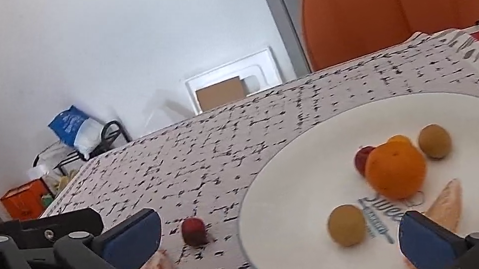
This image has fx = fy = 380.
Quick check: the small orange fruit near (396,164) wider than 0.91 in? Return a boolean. True
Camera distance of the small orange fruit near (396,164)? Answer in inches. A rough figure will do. ~9 in
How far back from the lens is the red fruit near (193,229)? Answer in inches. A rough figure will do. ~12 in
